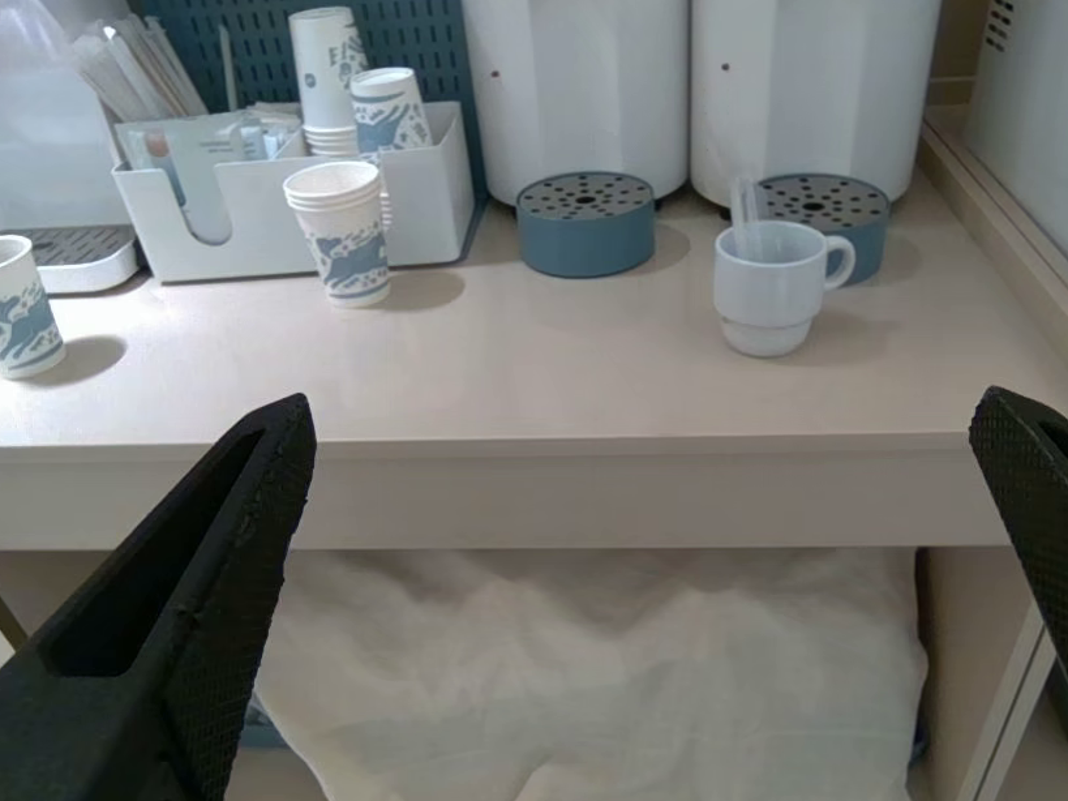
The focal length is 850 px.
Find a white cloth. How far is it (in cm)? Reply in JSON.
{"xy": [590, 693], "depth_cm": 83.3}
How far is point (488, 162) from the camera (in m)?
0.817
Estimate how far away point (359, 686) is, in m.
0.866
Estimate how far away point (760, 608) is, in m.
0.799
